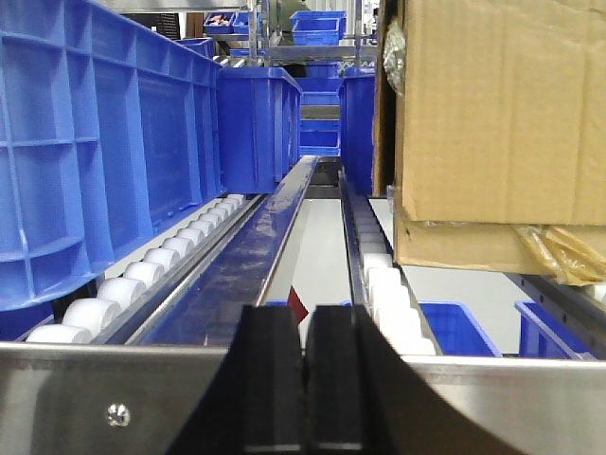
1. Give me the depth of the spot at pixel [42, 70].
26.5 centimeters
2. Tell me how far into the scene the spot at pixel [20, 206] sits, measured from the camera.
25.3 centimeters
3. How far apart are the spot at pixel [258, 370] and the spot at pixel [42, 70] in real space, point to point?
24.9 centimeters
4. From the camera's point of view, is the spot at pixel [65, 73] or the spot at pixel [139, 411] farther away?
the spot at pixel [65, 73]
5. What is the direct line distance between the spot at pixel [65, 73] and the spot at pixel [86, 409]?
19.1 centimeters
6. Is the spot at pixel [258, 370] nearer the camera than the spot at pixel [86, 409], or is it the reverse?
the spot at pixel [258, 370]
